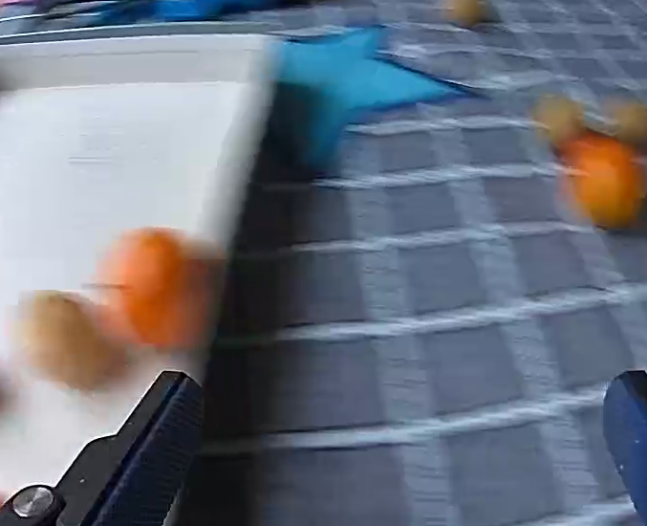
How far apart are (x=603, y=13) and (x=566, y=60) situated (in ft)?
0.344

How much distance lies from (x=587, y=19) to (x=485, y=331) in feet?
0.986

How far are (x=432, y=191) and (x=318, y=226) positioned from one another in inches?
1.99

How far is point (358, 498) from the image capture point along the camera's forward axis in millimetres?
155

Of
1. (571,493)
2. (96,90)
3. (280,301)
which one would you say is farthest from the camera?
(96,90)

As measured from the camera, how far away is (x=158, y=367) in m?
0.184

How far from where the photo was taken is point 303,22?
0.364 m

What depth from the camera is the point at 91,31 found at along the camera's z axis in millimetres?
295

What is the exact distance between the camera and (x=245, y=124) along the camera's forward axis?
0.746 ft

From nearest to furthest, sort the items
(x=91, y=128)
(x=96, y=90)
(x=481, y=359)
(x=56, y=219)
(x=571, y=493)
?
1. (x=571, y=493)
2. (x=481, y=359)
3. (x=56, y=219)
4. (x=91, y=128)
5. (x=96, y=90)

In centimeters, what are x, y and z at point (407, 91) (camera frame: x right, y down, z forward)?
(4.3, -9.0, 29.6)

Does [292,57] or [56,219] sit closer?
[56,219]

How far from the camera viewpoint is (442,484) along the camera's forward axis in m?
0.156

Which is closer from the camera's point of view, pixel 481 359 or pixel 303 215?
pixel 481 359

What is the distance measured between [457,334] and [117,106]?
21.4 cm

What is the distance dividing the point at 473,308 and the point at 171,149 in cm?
15.6

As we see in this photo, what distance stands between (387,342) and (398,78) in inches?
6.69

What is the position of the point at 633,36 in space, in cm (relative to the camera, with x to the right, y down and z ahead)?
(21.5, -15.9, 35.0)

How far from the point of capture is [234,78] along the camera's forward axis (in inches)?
12.00

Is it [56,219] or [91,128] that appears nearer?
[56,219]

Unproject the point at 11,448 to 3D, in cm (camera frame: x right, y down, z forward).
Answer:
(-10.0, 5.9, 16.2)

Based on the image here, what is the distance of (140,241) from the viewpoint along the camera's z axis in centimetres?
17.5

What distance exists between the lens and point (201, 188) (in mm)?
245
